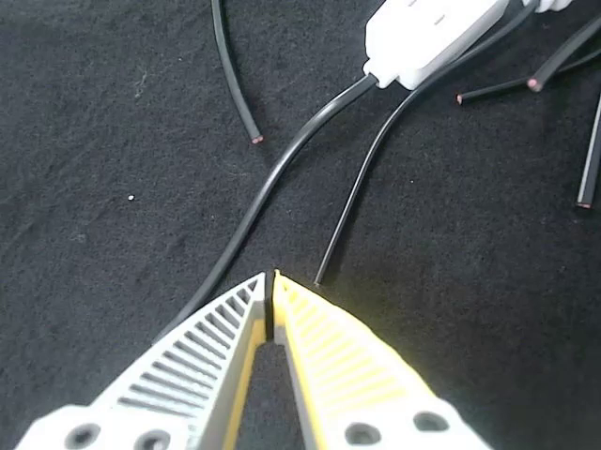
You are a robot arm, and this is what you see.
> From where this photo was taken, how far away is the white socket @ (427, 37) in centimetres? Digits only.
14
> Which one is more distant from the lens: the spot at (285, 387) or the spot at (368, 387)?
spot at (285, 387)
> Distance of the spot at (524, 121) from the lens in centimetres? Digits only.
15
